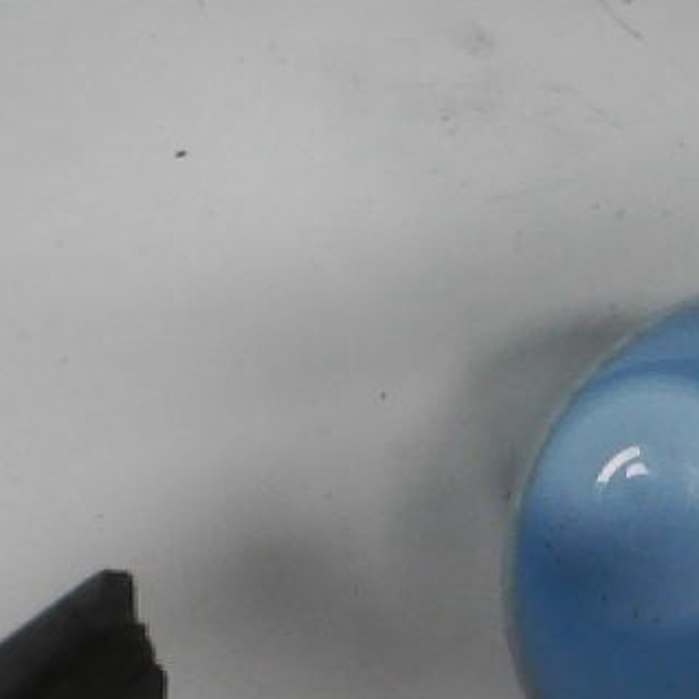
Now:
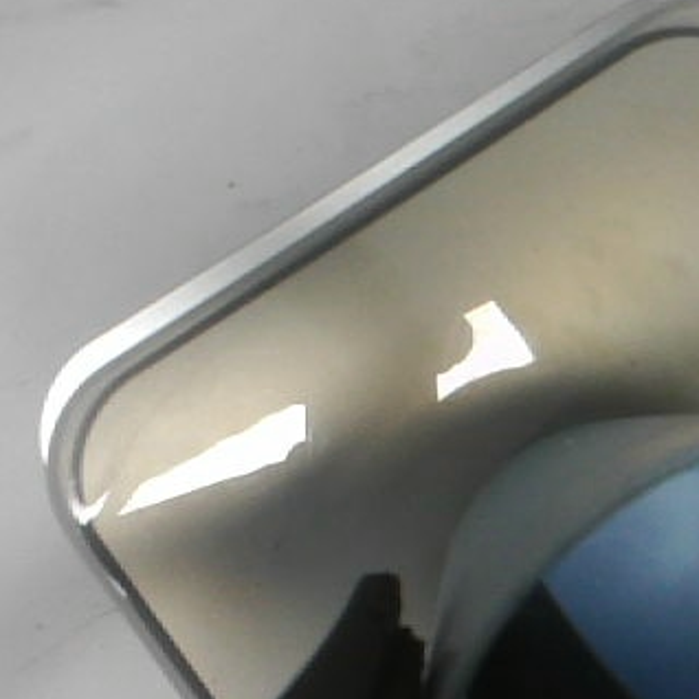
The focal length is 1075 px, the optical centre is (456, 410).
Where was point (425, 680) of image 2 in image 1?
on the gripper
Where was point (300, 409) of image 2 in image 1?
out of view
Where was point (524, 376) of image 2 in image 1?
out of view
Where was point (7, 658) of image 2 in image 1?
out of view
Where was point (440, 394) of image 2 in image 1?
out of view
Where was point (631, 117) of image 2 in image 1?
out of view
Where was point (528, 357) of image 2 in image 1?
out of view
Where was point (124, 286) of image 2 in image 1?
out of view
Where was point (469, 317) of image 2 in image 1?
out of view
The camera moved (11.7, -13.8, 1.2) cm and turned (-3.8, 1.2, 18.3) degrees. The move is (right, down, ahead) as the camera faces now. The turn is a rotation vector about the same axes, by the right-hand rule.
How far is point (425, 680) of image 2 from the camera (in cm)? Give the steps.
In image 1: it moves with the camera, so can't triangulate
Depth ≈ 10.8 cm
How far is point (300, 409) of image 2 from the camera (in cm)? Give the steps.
In image 1: out of view, so can't triangulate
Depth ≈ 17.0 cm
